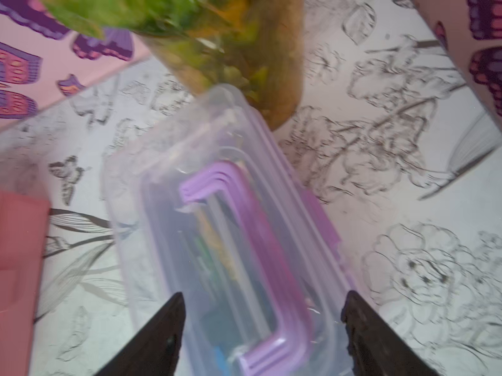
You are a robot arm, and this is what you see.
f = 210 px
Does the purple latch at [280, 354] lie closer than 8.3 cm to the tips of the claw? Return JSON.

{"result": true}

